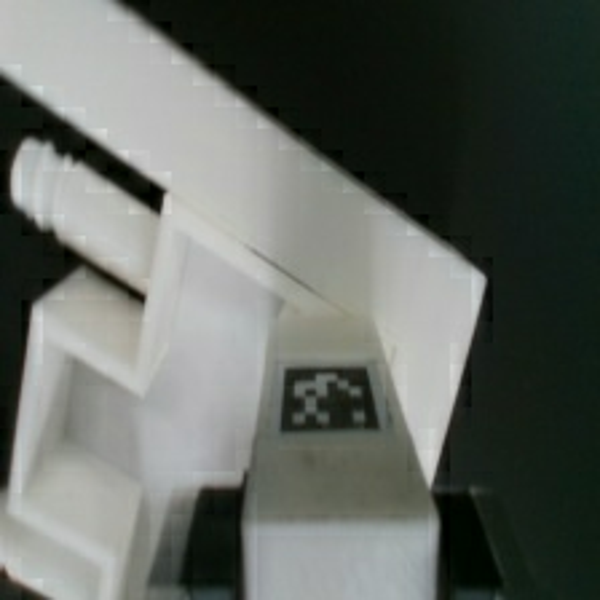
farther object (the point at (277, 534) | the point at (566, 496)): The point at (566, 496)
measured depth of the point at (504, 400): 16.4 centimetres
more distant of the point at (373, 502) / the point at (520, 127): The point at (520, 127)
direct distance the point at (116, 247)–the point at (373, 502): 10.8 centimetres
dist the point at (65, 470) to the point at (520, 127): 18.1 centimetres
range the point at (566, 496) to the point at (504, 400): 3.5 centimetres
